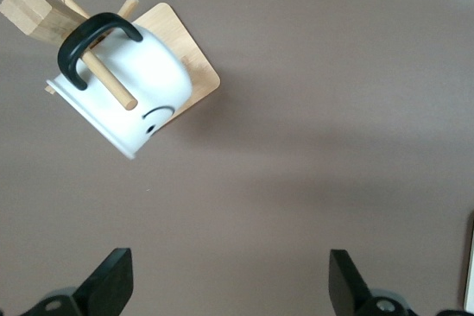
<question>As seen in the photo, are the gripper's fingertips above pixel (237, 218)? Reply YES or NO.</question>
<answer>NO.</answer>
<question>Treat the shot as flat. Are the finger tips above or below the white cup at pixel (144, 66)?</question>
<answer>In the shot, the finger tips are below the white cup at pixel (144, 66).</answer>
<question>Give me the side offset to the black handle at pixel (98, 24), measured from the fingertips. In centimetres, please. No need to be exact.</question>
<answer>10 cm left, roughly.</answer>
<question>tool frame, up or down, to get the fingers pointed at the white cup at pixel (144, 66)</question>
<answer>It's up.</answer>
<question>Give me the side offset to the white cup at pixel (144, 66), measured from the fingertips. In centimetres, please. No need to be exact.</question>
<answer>8 cm left, roughly.</answer>
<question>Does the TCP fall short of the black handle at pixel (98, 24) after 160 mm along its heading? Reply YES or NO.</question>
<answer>NO.</answer>
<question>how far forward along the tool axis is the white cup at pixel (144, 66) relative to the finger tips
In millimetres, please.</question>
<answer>The white cup at pixel (144, 66): 117 mm.</answer>
